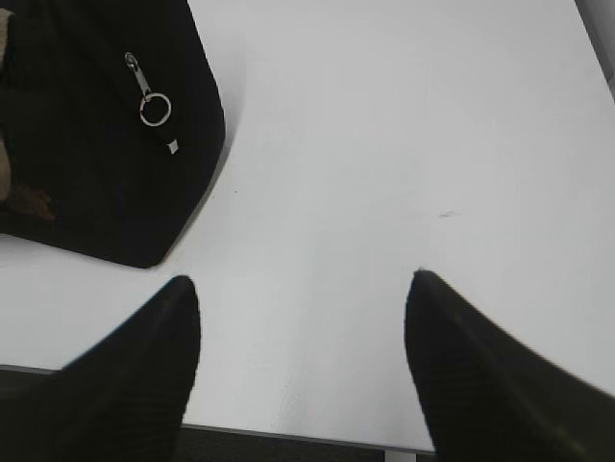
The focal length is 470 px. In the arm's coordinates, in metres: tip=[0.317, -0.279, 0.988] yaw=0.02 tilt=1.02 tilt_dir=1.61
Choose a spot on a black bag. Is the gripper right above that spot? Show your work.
Black bag: pixel (96, 124)
Where the gripper would land: (307, 453)
Offset right in the image ≈ -0.135 m
Offset up in the image ≈ 0.179 m
Image right, in the arm's axes = (cos(yaw), sin(yaw)) = (cos(0.02), sin(0.02)) = (1.000, 0.020)
Image up, in the arm's axes = (-sin(yaw), cos(yaw)) = (-0.020, 1.000)
Move = offset right × image right + offset up × image up = -0.135 × (1.000, 0.020) + 0.179 × (-0.020, 1.000) = (-0.139, 0.176) m
Goal = tip + move = (0.317, -0.279) + (-0.139, 0.176) = (0.178, -0.103) m
Length of the move = √((-0.139)² + 0.176²) = 0.224 m
Lined up (within 0.02 m)? 0.224 ≥ 0.02, so no
